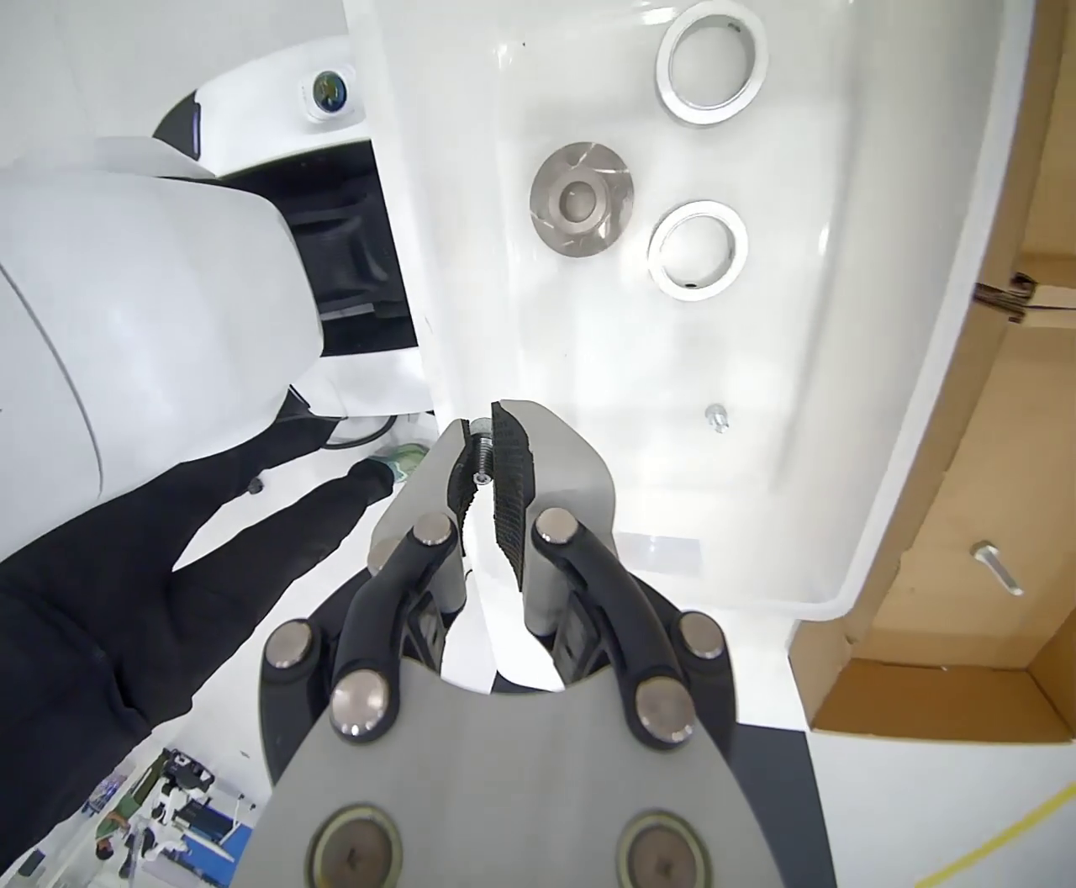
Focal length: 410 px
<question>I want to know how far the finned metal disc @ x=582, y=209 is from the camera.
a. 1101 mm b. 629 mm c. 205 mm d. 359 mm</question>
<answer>c. 205 mm</answer>
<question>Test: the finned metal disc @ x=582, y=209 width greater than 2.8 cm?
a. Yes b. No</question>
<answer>a. Yes</answer>
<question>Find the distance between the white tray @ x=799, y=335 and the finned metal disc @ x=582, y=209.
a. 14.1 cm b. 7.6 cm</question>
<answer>a. 14.1 cm</answer>
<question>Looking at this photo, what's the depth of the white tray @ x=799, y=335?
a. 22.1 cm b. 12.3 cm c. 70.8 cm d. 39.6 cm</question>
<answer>a. 22.1 cm</answer>
